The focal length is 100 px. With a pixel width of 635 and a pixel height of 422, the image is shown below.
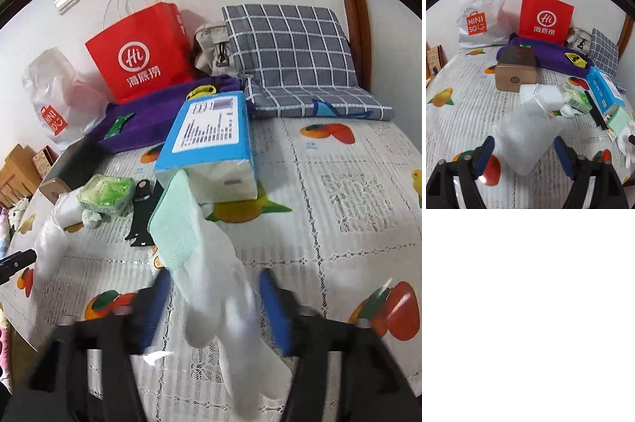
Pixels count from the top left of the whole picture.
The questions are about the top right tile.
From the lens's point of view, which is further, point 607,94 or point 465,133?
point 607,94

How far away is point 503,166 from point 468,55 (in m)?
0.393

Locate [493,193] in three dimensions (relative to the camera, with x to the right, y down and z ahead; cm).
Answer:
(-5.1, 12.5, 9.0)

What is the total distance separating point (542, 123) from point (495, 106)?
3.73 inches

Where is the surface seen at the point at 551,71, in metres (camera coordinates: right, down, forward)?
(0.067, -0.104, 0.293)

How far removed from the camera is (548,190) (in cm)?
10.6

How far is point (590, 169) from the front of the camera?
5.4 centimetres

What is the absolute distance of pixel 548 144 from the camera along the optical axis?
6.07 inches

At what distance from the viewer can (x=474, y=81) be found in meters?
0.212

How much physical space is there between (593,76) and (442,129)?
1.387 ft

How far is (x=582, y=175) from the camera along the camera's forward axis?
0.049m

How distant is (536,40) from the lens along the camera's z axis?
39.0 cm

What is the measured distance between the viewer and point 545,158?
138 millimetres

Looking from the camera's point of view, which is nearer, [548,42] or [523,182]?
[523,182]

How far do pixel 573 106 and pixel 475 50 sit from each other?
411 mm

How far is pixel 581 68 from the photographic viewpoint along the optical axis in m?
0.290

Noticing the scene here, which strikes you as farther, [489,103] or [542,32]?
[542,32]
